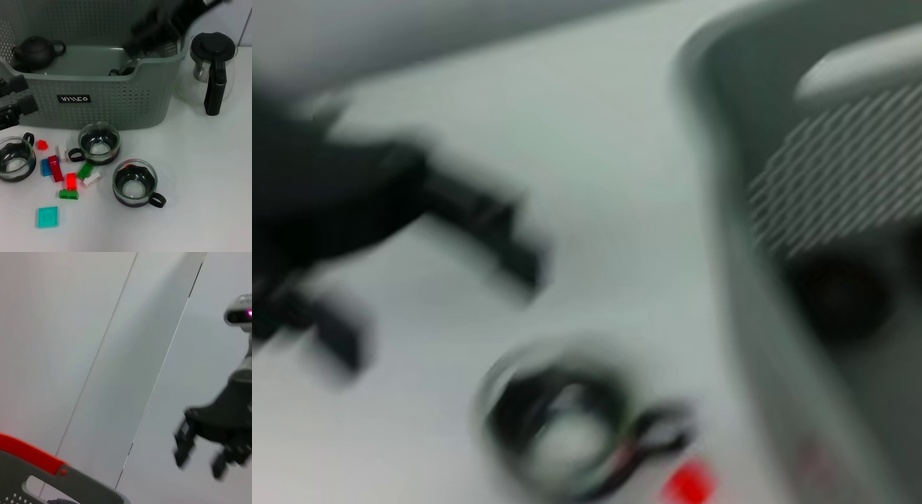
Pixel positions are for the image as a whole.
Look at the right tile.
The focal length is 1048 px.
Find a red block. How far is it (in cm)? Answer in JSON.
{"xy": [685, 487], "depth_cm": 48.6}
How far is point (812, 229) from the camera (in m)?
0.533
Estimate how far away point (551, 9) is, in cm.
79.2
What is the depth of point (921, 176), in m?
0.529
